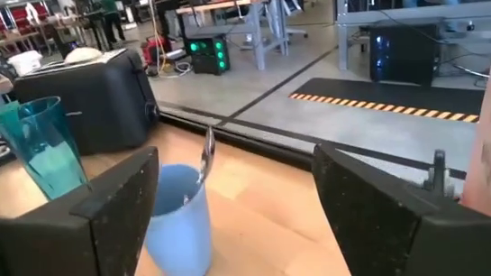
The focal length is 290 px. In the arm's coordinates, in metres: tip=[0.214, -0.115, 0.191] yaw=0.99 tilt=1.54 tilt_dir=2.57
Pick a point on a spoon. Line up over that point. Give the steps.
Spoon: pixel (207, 154)
Going straight down, the gripper lands: below the picture
Error right in the picture ≈ -0.025 m
Error up in the picture ≈ 0.129 m
Picture right, in the arm's axes = (cos(yaw), sin(yaw)) = (cos(0.99), sin(0.99)) = (0.549, 0.836)
Picture up, in the arm's axes = (-sin(yaw), cos(yaw)) = (-0.836, 0.549)
Move = error right × picture right + error up × picture up = -0.025 × (0.549, 0.836) + 0.129 × (-0.836, 0.549) = (-0.122, 0.050) m
New position = tip + move = (0.214, -0.115) + (-0.122, 0.050) = (0.092, -0.065) m
Distance to move = √((-0.122)² + 0.050²) = 0.132 m
Lined up before the move (within 0.02 m)? 0.132 ≥ 0.02, so no
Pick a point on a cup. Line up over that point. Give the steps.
Cup: pixel (183, 214)
Going straight down, the gripper lands: below the picture
Error right in the picture ≈ -0.053 m
Error up in the picture ≈ 0.098 m
Picture right, in the arm's axes = (cos(yaw), sin(yaw)) = (cos(0.99), sin(0.99)) = (0.549, 0.836)
Picture up, in the arm's axes = (-sin(yaw), cos(yaw)) = (-0.836, 0.549)
Move = error right × picture right + error up × picture up = -0.053 × (0.549, 0.836) + 0.098 × (-0.836, 0.549) = (-0.111, 0.009) m
New position = tip + move = (0.214, -0.115) + (-0.111, 0.009) = (0.103, -0.106) m
Distance to move = √((-0.111)² + 0.009²) = 0.111 m
Lined up before the move (within 0.02 m)? 0.111 ≥ 0.02, so no
